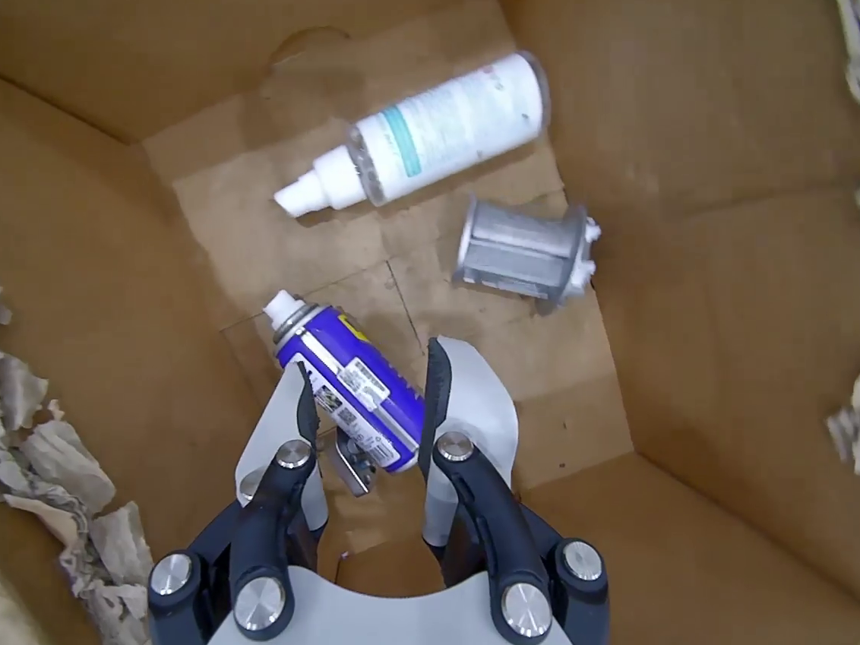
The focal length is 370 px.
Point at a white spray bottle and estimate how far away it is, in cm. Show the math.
Position in the image: (441, 125)
Edges: (277, 202), (547, 86)
Size in the image = √((547 - 277)² + (202 - 86)²) = 294 px
True size ≈ 14.4 cm
Depth = focal length × true size / size in the image = 370 × 14.4 / 294 = 18.1 cm
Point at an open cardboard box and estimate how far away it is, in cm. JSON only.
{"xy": [703, 118], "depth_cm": 10.5}
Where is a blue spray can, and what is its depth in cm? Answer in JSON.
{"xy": [357, 378], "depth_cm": 18.7}
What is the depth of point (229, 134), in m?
0.20
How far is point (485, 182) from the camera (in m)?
0.21
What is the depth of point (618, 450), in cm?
24.6
